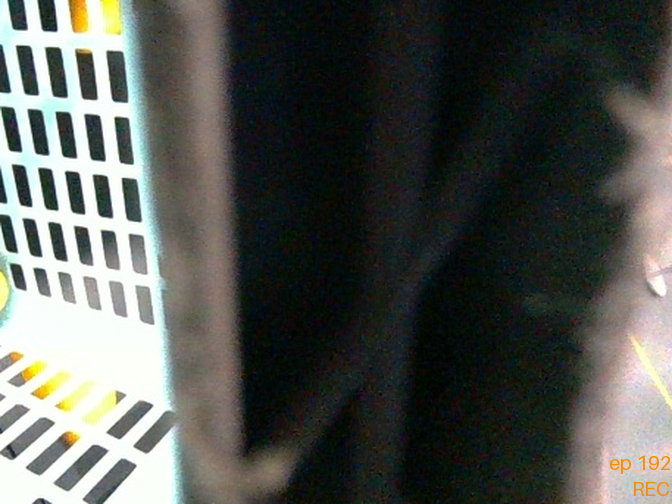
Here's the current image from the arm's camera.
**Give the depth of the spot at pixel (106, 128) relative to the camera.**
Around 24.5 cm.

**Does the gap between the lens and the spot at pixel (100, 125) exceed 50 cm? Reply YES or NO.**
NO.

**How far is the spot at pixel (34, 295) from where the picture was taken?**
Around 30.0 cm.

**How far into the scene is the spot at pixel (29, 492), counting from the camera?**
Around 23.2 cm.

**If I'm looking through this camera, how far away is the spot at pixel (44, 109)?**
Around 25.1 cm.

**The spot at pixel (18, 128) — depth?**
Around 26.0 cm.

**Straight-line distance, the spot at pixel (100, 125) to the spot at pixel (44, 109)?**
Around 2.9 cm.

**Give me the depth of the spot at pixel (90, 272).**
Around 28.2 cm.

